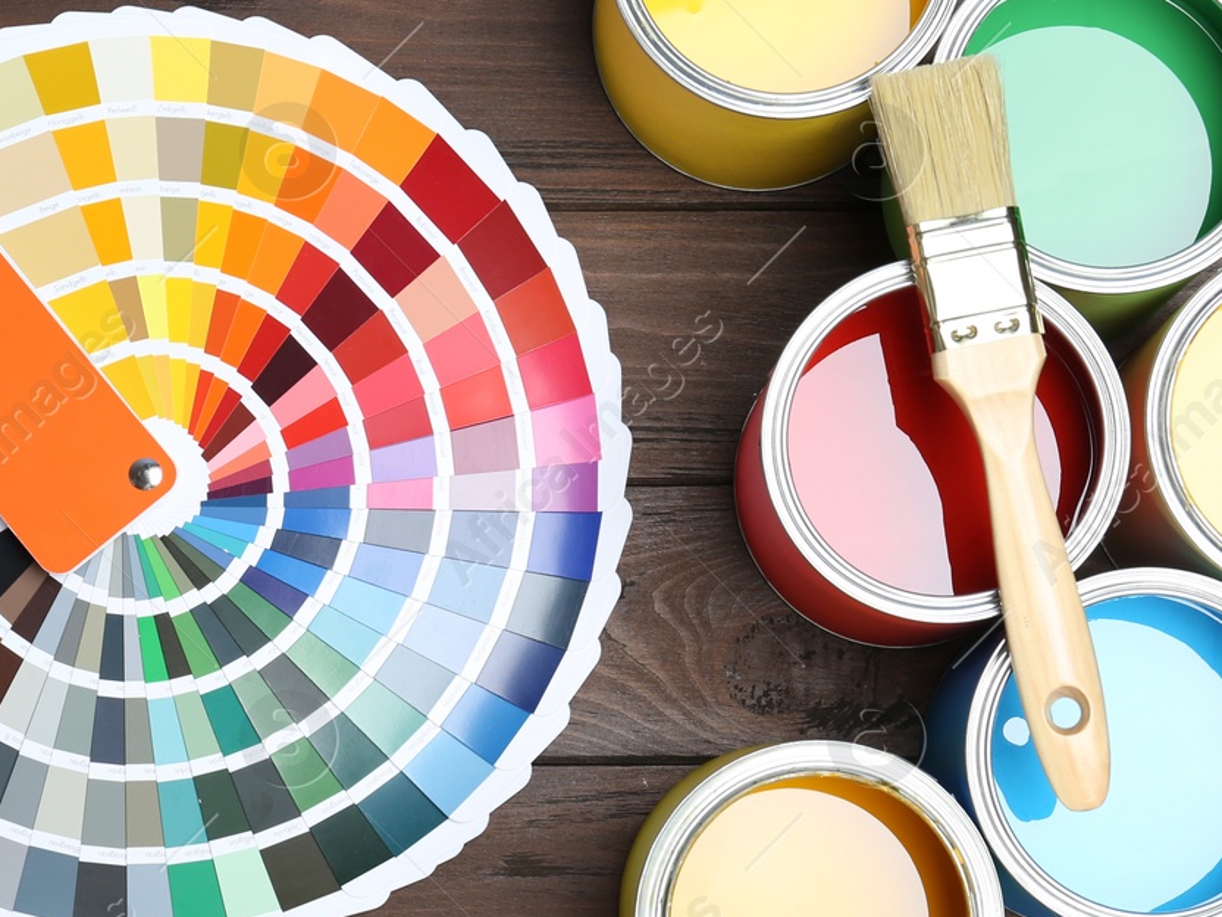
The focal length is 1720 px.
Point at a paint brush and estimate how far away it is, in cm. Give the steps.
Pixel: (998, 387)
Opposite edges: (927, 69), (1083, 810)
Size in the image = sqrt((1083 - 927)^2 + (810 - 69)^2) = 757 px
Real size: about 19.7 cm
Distance = focal length * real size / size in the image = 1720 * 19.7 / 757 = 44.8 cm
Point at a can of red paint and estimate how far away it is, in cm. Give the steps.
Pixel: (911, 465)
Opposite edges: (742, 525), (1122, 394)
Size in the image = sqrt((1122 - 742)^2 + (525 - 394)^2) = 402 px
Real size: about 11.2 cm
Distance = focal length * real size / size in the image = 1720 * 11.2 / 402 = 47.9 cm
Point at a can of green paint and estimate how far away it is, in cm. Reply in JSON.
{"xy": [1131, 113], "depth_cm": 49.8}
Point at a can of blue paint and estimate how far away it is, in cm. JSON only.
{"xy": [1171, 766], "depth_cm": 48.5}
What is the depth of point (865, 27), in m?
0.497
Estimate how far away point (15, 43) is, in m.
0.529
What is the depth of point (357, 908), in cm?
51.1
